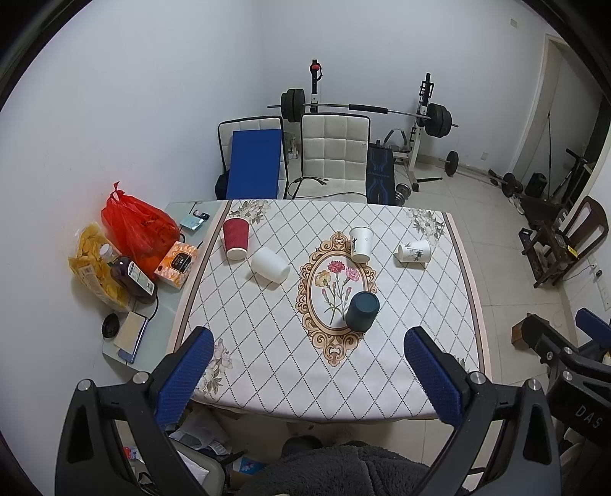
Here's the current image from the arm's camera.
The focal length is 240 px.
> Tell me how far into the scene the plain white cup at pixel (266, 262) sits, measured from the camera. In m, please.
0.614 meters
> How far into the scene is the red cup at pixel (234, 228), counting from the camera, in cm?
67.9 centimeters
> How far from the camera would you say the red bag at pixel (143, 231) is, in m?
0.607 meters
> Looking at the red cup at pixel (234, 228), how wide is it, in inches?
2.9 inches
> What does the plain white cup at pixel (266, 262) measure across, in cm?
7.0 centimeters
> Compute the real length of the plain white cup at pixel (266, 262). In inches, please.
4.2 inches
